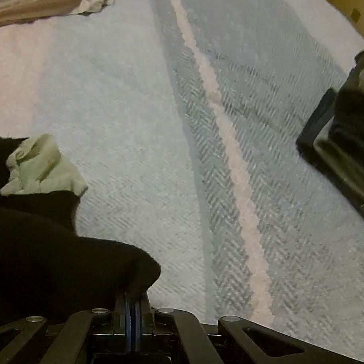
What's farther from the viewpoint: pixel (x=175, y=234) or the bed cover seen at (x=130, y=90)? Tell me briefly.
My answer is the bed cover seen at (x=130, y=90).
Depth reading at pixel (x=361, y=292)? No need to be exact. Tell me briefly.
It's 0.31 metres away.
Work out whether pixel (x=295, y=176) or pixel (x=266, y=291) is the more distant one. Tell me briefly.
Pixel (x=295, y=176), it's more distant.
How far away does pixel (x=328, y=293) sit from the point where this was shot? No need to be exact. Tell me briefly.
The camera is 0.31 metres from pixel (x=328, y=293).
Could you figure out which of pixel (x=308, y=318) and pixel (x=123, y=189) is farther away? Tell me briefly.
Probably pixel (x=123, y=189).
